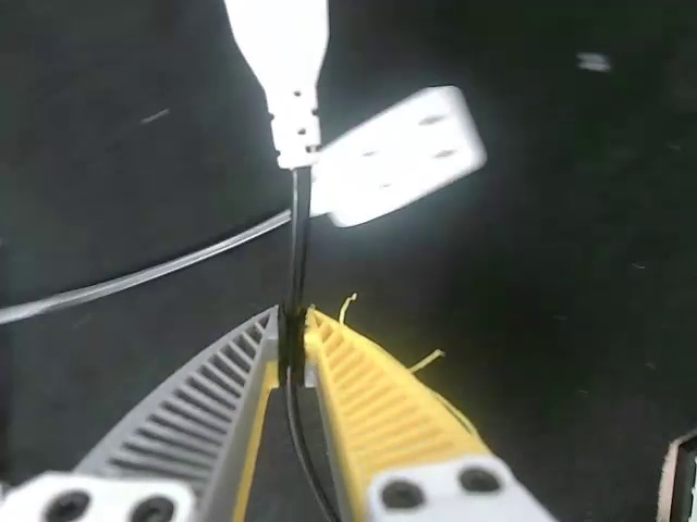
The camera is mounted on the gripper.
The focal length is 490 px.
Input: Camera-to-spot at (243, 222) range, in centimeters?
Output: ~20 centimetres
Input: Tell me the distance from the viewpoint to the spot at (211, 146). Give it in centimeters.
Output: ~19 centimetres
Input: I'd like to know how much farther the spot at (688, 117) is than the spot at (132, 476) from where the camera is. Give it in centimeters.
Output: ~11 centimetres
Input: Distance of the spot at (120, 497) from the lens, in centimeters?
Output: ~7 centimetres
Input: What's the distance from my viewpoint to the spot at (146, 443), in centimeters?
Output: ~8 centimetres
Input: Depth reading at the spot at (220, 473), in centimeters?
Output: ~8 centimetres
